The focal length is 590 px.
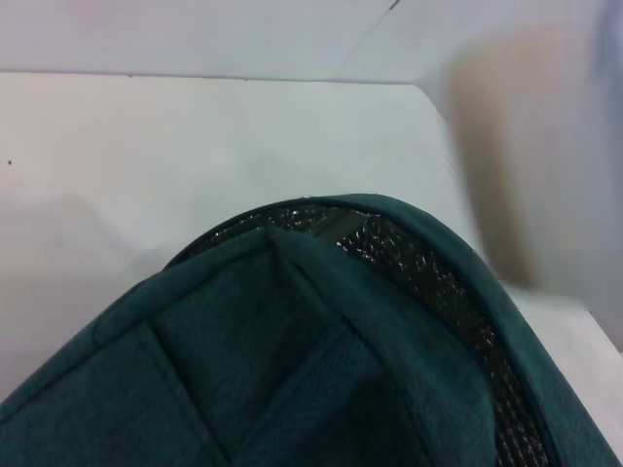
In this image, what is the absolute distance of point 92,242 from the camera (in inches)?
13.96

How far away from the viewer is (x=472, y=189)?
762mm

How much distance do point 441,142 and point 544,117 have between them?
0.354 meters

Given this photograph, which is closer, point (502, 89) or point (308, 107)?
point (308, 107)

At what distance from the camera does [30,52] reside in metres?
0.377

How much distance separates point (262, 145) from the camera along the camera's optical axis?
0.521 meters

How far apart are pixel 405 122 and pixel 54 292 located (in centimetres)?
52.2

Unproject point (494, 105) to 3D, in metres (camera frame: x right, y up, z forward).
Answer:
(0.356, 0.246, 1.121)

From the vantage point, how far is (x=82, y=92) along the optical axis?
1.362 ft

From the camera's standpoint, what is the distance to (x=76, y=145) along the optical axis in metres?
0.386

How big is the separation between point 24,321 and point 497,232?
0.581m

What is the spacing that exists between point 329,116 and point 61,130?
1.008 ft

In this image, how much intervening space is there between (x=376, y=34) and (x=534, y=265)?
35.9 cm

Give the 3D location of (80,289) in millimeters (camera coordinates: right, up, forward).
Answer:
(-125, -30, 332)

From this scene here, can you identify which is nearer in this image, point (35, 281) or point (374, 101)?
point (35, 281)

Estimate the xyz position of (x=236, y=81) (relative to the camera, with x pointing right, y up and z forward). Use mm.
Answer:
(-63, 143, 546)

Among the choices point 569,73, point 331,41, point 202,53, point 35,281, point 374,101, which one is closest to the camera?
point 35,281

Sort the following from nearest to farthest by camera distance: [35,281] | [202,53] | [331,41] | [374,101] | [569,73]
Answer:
[35,281]
[202,53]
[331,41]
[374,101]
[569,73]

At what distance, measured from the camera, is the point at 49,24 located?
0.364m

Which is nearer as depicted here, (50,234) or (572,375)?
(50,234)

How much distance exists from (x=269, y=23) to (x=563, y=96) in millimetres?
702

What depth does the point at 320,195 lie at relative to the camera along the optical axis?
0.535 m

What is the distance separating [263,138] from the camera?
1.730ft
